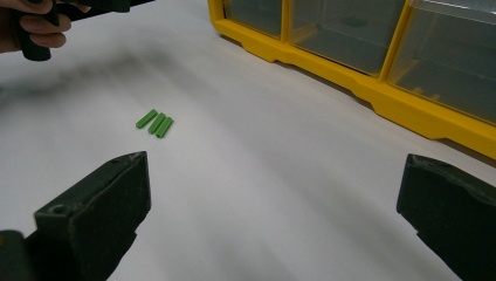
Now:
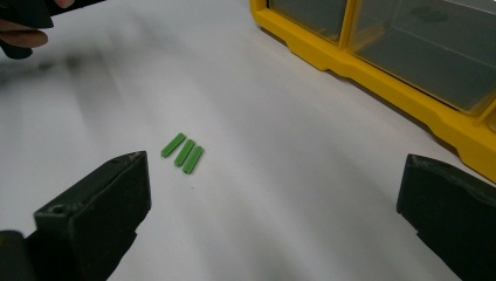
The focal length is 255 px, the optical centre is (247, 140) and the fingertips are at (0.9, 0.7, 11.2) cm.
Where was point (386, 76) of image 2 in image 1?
[317, 57]
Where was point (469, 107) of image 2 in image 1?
[374, 70]
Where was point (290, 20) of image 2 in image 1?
[244, 26]
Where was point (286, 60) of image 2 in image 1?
[242, 57]
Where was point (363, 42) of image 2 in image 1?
[300, 37]
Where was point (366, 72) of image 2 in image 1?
[302, 56]
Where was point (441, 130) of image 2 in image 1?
[359, 91]
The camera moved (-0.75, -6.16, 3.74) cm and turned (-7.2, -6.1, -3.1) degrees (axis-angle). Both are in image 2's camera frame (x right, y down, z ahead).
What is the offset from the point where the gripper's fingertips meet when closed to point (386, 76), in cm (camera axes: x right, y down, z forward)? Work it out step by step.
Same point in image 1: (317, 57)
Lens distortion: small
Corrected for the turn = (317, 57) rotated by (7.2, 6.1, 3.1) degrees = (357, 21)
Shift in y = 21 - 76 = -55 px
Pixels from centre = 21 - 140 = -119 px
Depth = (focal length × move down - pixels from centre × move ahead) / shift = (255 × (-6.16) - (-119) × 3.74) / (-55) = (-1570.8 - (-445.06)) / (-55) = -1125.74 / (-55) = 20.5 cm
Right of the camera = (x - centre x) × depth / focal length = (386 - 247) × 20.5 / 255 = 11.2 cm
Down from the camera = (y - centre y) × depth / focal length = (76 - 140) × 20.5 / 255 = -5.1 cm
Offset = (right, down, depth) - fingertips = (11.2, -5.1, 20.5) - (0.9, 0.7, 11.2) = (10.3, -5.8, 9.3) cm
If I closed now, would that point be between the fingertips? no
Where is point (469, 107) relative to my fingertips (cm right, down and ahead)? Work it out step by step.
Same point in image 1: (374, 70)
Lens distortion: small
Corrected for the turn = (374, 70) rotated by (7.2, 6.1, 3.1) degrees = (422, 37)
Shift in y = 37 - 107 = -70 px
Pixels from centre = 37 - 140 = -103 px
Depth = (focal length × move down - pixels from centre × move ahead) / shift = (255 × (-6.16) - (-103) × 3.74) / (-70) = (-1570.8 - (-385.22)) / (-70) = -1185.58 / (-70) = 16.9 cm
Right of the camera ≈ 14.9 cm
Down from the camera ≈ -2.2 cm
Offset = (right, down, depth) - fingertips = (14.9, -2.2, 16.9) - (0.9, 0.7, 11.2) = (14.0, -2.9, 5.7) cm
If I closed now, would that point be between the fingertips? no
